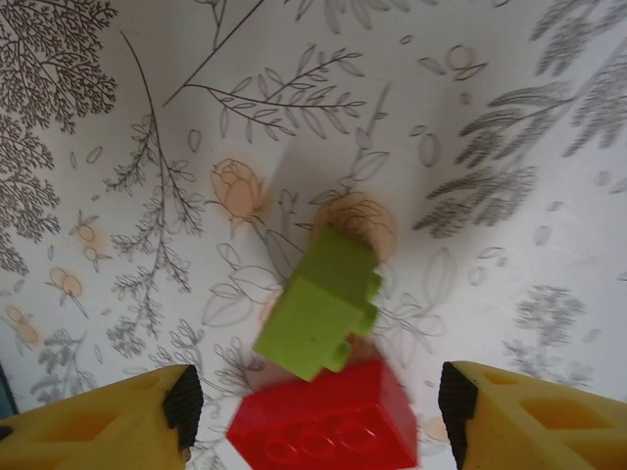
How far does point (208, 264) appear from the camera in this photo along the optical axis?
5.43 inches

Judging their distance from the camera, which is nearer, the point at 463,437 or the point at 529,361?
the point at 463,437

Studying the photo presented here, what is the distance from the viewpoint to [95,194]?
136mm

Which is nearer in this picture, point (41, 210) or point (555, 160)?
point (555, 160)

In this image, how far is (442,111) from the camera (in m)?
0.099

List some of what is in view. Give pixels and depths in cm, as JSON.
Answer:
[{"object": "red lego", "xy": [328, 431], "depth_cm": 12.9}, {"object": "green lego", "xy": [318, 305], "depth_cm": 9.6}]

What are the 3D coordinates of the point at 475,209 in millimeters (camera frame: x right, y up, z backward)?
(45, 7, -108)

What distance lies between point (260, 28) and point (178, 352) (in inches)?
5.06

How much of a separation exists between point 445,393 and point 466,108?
2.80 inches

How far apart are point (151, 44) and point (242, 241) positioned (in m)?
0.065

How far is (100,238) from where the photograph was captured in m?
0.144

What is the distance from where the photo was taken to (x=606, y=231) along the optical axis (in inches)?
4.05

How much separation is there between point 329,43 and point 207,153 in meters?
0.049

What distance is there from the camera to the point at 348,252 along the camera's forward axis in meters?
0.113

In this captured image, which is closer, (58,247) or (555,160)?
(555,160)

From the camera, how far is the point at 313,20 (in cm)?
9.7

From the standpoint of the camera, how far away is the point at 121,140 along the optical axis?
124 mm

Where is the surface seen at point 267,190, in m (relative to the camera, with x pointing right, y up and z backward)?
(-0.015, 0.014, -0.120)
